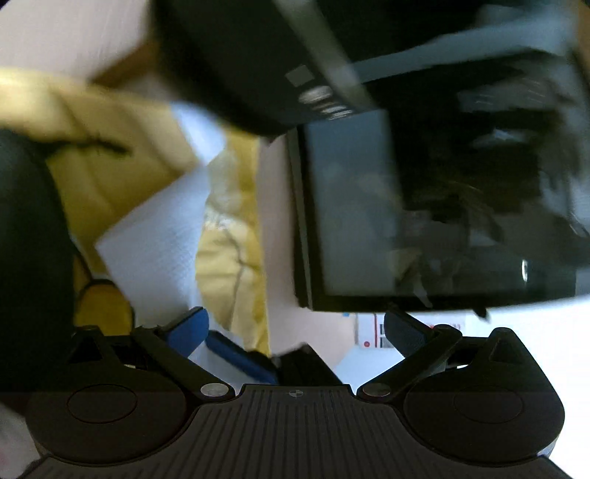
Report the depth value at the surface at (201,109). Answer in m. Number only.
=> 0.21
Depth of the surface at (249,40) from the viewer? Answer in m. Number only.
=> 0.11
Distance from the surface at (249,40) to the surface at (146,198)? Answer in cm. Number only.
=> 12
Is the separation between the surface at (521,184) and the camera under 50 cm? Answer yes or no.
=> Yes
